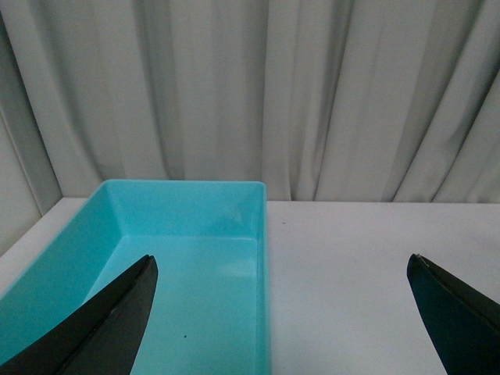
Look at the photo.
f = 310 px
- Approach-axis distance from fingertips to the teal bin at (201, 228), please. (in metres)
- 0.326 m ahead.
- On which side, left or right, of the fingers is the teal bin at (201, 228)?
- For the teal bin at (201, 228), it's left.
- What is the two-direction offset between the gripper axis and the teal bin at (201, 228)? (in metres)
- Go 0.085 m left and 0.231 m down.
